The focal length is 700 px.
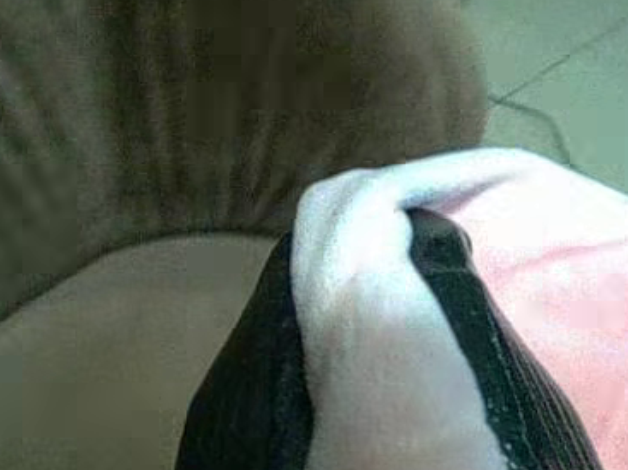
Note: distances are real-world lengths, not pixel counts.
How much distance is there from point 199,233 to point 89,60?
0.625ft

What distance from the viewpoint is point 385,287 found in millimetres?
66

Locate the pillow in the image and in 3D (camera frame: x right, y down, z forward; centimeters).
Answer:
(373, 253), at (0.6, 0.2, 7.1)

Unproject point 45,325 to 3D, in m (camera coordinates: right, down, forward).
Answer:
(-0.212, 0.071, 0.548)

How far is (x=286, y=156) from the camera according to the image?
0.58 meters

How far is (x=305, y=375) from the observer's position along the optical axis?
0.07 metres

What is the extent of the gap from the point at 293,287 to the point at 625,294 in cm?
6.3

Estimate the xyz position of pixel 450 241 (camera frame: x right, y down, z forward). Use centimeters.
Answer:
(1.5, 0.1, 7.6)

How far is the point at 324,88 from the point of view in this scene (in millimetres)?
540

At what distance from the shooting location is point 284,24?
51.8cm

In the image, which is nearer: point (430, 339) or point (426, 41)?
point (430, 339)

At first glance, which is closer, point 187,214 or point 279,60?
point 279,60

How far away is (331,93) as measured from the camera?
542 mm

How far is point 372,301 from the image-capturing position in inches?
2.58

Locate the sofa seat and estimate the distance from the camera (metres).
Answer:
(7, 414), 0.490 metres

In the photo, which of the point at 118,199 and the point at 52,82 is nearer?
the point at 52,82

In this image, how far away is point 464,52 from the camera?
21.78 inches

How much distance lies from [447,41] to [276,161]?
0.554 feet

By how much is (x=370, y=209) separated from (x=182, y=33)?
1.560ft
